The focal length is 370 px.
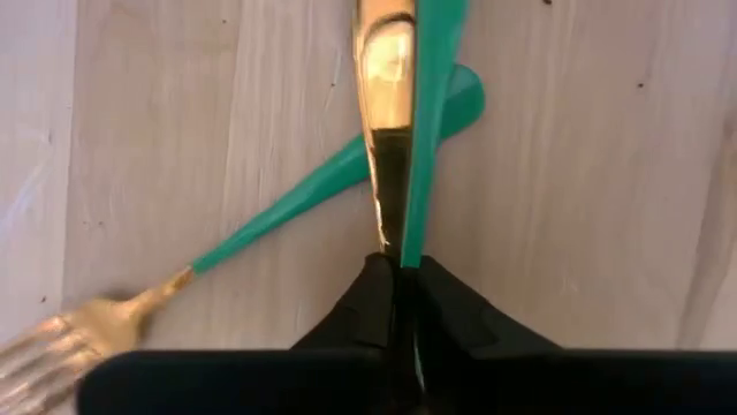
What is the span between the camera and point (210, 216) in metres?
0.11

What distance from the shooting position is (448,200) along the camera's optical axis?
104mm

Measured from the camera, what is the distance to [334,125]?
10.2 centimetres

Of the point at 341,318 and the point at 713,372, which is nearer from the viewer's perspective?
the point at 713,372

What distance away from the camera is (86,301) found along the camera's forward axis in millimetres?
110

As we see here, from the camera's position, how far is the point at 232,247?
0.10 metres

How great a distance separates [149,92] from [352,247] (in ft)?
0.23

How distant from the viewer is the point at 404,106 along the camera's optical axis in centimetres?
9.3

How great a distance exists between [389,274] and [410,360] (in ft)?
0.07

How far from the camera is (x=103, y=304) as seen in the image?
4.31 inches

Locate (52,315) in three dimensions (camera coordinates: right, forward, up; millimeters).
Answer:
(-96, 111, -31)

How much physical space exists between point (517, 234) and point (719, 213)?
56mm

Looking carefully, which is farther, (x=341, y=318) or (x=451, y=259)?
(x=451, y=259)

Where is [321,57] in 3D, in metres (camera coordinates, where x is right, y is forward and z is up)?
(-0.014, 0.101, 0.042)

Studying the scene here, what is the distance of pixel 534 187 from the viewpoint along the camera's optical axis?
10.3 cm

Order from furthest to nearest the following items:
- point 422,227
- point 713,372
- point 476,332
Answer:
point 422,227 > point 476,332 > point 713,372

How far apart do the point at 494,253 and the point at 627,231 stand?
1.47 inches
